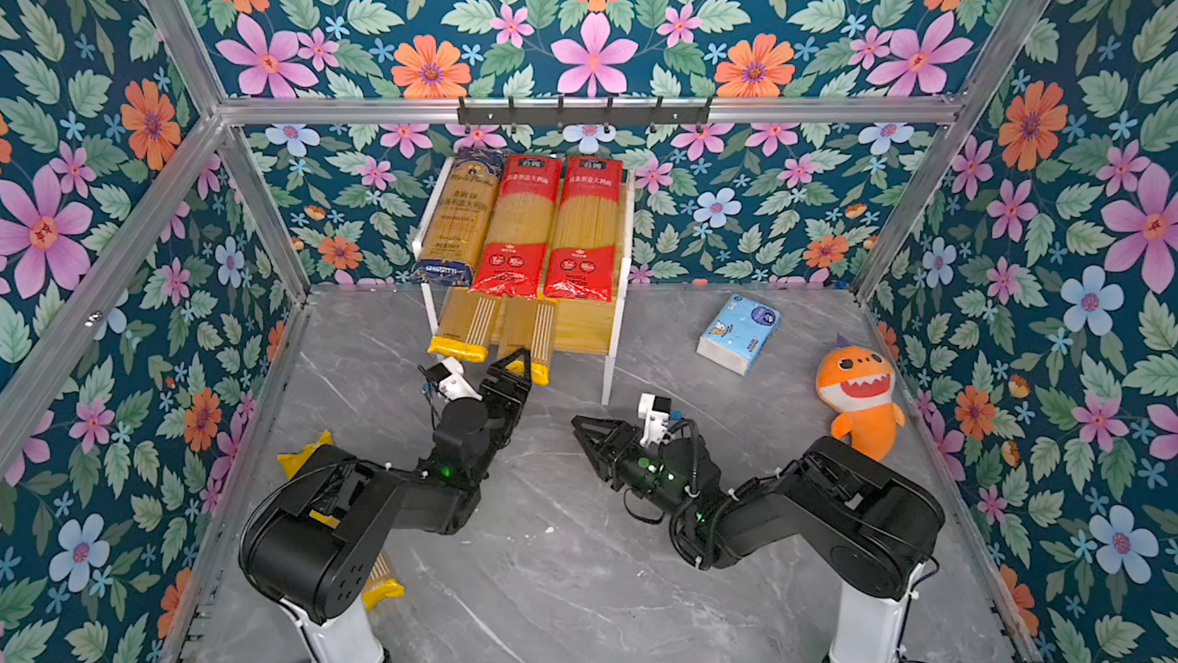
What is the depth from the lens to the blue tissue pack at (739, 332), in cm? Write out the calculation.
Physical size ≈ 10.3 cm
Edges: (714, 317), (764, 348)
Size in pixels = √((764 − 714)² + (348 − 317)²) = 59 px
Focal length ≈ 590 px
Depth = focal length × physical size / size in pixels = 590 × 10.3 / 59 = 103.0 cm
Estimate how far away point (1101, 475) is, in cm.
74.7
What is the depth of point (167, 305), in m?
0.874
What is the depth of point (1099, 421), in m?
0.746
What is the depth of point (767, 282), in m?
1.269
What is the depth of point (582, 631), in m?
0.824
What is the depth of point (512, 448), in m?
0.999
